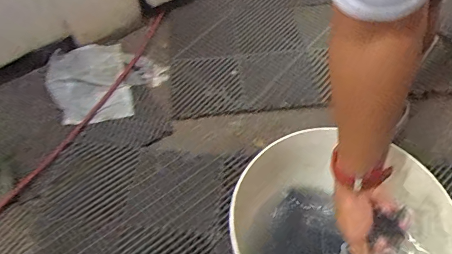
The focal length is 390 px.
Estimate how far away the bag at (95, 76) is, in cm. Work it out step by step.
Edges: (44, 85), (168, 67)
Real span ≈ 35.5 cm
Apparent span = √((168 − 44)² + (85 − 67)²) = 125 px
Distance = focal length × real span ÷ apparent span = 390 × 35.5 ÷ 125 = 110.8 cm
